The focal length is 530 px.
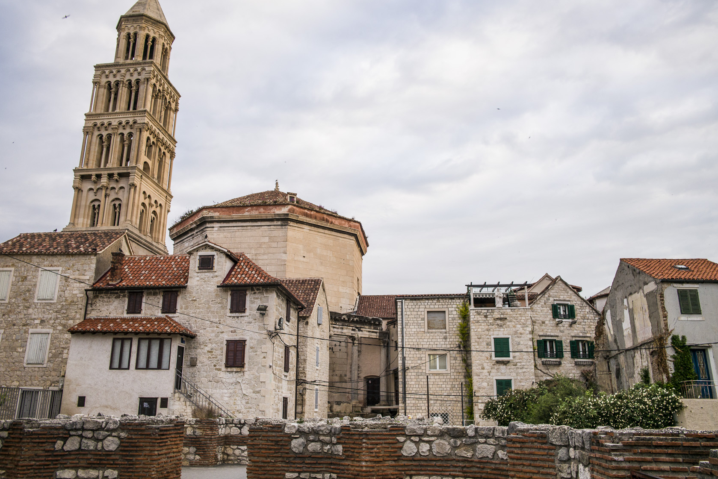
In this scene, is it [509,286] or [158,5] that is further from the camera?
[158,5]

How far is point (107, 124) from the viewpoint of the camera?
180ft

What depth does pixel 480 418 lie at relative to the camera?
30749 mm

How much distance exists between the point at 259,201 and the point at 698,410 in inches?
1206

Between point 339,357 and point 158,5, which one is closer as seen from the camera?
point 339,357

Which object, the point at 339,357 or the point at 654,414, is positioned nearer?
the point at 654,414

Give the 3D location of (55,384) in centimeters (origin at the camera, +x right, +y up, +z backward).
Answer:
(-1519, -728, -2646)

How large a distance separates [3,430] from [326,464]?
6256 millimetres

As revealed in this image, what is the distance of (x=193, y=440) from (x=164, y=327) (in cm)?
897

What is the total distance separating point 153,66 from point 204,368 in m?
41.2

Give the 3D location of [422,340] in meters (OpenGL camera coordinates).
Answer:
(3.95, -6.35, -33.50)

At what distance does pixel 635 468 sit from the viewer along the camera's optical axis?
19.6 ft

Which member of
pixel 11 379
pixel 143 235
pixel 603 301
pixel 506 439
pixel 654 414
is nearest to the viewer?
pixel 506 439

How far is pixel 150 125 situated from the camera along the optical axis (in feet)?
182

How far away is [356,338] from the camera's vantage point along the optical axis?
36.8m

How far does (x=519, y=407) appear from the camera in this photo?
89.7 feet

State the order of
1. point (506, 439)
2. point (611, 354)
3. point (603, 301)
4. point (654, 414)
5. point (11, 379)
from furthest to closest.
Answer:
point (603, 301)
point (611, 354)
point (11, 379)
point (654, 414)
point (506, 439)

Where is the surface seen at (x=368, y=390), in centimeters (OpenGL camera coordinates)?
(63, -1024, -3612)

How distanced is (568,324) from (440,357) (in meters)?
8.16

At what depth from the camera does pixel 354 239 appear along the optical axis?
43.4 metres

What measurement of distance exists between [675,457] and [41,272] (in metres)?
30.3

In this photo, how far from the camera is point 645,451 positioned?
6093 millimetres

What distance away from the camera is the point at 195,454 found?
17482 millimetres
